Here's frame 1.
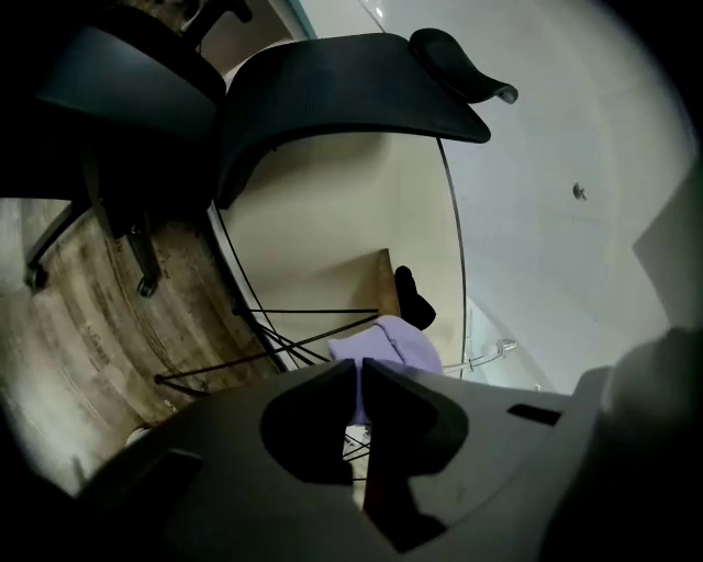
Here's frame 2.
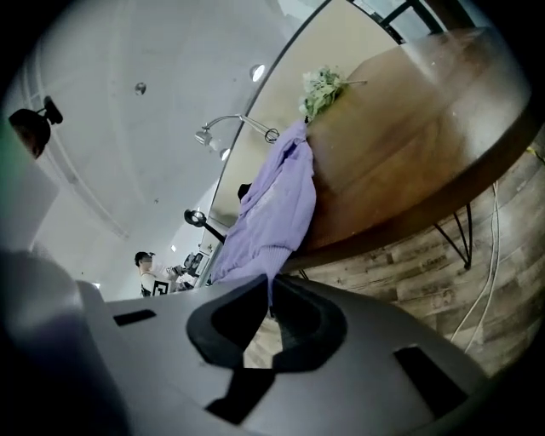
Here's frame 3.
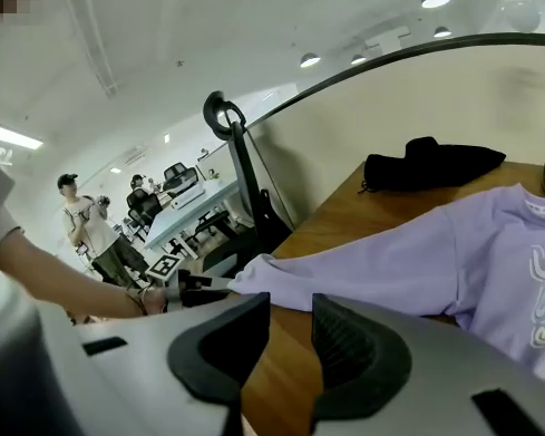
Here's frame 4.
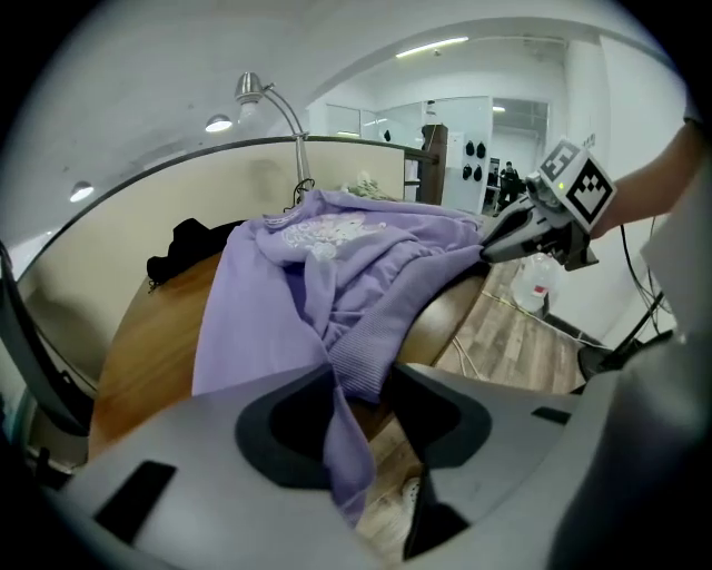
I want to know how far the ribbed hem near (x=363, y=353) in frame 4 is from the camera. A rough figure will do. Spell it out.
eleven centimetres

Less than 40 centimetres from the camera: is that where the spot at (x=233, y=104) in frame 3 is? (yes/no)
no

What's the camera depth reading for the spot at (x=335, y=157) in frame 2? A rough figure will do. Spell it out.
fifteen centimetres

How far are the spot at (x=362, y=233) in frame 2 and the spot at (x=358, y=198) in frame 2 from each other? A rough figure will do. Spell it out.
three centimetres

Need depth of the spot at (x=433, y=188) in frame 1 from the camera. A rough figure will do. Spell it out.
forty-seven centimetres

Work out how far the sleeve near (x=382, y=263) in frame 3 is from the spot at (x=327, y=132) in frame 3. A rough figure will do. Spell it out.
forty-eight centimetres

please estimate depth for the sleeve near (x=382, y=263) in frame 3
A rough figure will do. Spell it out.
nineteen centimetres

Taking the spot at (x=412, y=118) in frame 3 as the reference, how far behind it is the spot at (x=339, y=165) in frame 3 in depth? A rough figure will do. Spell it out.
twenty-seven centimetres

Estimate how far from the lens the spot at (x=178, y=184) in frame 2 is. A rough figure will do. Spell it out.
three hundred fifty-four centimetres

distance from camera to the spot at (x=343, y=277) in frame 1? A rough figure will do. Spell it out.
sixty centimetres

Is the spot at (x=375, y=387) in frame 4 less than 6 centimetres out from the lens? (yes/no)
no

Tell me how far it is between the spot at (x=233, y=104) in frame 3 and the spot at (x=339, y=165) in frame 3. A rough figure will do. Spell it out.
forty-nine centimetres

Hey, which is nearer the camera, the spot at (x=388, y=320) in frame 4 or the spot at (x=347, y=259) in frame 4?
the spot at (x=388, y=320) in frame 4

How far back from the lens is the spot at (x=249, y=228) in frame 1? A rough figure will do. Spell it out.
fifty-four centimetres

